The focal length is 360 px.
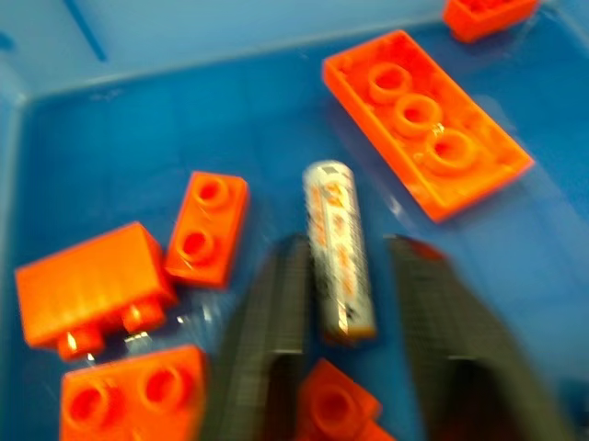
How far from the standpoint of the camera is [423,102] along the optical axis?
114 mm

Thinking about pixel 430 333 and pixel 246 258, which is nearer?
pixel 430 333

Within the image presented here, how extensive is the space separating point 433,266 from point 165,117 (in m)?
0.106

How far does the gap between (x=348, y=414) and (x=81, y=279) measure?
0.073 meters

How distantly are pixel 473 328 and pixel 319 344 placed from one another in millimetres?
44

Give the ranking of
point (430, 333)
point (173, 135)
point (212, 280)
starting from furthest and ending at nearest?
point (173, 135), point (212, 280), point (430, 333)

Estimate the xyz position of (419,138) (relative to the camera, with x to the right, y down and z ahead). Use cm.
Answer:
(4.0, -2.5, 11.2)

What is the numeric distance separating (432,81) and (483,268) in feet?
0.208

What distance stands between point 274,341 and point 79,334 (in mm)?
57

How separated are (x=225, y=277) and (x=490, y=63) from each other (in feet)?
0.433

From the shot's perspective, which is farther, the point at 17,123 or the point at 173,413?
the point at 17,123

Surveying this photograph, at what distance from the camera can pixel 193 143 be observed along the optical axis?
0.128 meters

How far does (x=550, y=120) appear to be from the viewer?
0.130 meters

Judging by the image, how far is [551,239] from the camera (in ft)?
0.365

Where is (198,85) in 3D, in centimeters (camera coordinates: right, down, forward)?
(-3.5, -5.2, 13.9)

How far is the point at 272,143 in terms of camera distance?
0.127m

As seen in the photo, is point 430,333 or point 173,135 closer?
point 430,333

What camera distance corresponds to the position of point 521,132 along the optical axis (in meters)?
0.127

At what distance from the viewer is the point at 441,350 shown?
0.204 feet

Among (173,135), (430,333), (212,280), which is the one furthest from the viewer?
(173,135)

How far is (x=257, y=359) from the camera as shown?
0.060 metres

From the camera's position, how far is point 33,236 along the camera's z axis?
0.113 metres

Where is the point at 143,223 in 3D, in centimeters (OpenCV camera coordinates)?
(-4.7, 0.1, 11.5)
